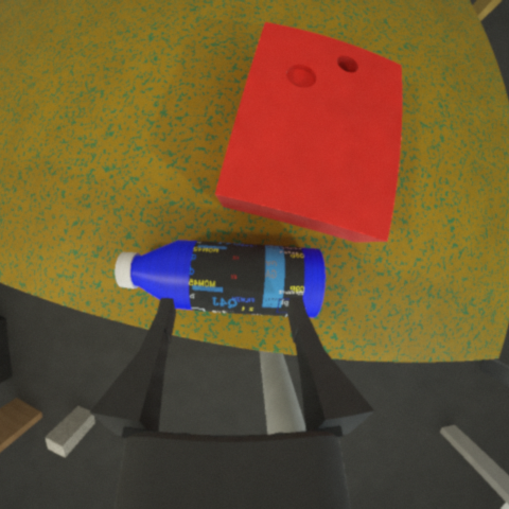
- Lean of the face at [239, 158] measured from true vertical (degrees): 90
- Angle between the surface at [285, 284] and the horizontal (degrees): 3
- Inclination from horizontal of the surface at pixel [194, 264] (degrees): 24
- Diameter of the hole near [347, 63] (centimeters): 1.9
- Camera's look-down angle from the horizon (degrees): 87
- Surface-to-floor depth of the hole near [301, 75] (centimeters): 0.7
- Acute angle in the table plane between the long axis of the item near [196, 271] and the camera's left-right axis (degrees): 4
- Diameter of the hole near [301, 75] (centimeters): 2.4
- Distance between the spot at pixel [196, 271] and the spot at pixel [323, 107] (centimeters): 15.1
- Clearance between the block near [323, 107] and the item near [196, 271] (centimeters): 1.6
